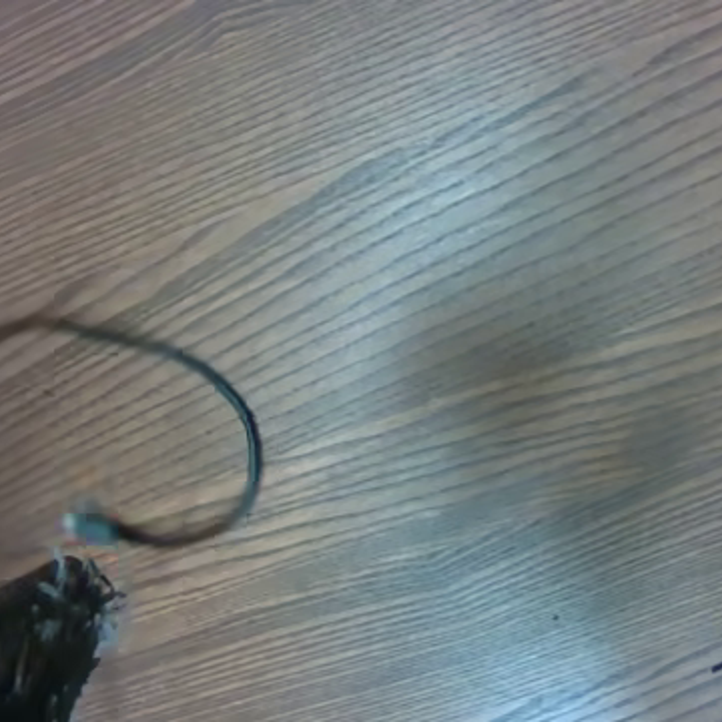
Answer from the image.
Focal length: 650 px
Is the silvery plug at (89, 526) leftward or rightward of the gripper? left
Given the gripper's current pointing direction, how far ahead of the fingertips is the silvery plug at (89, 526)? I'd say 20.0 centimetres.
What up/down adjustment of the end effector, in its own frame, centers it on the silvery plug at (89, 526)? It's 15.1 centimetres down in the gripper's frame.
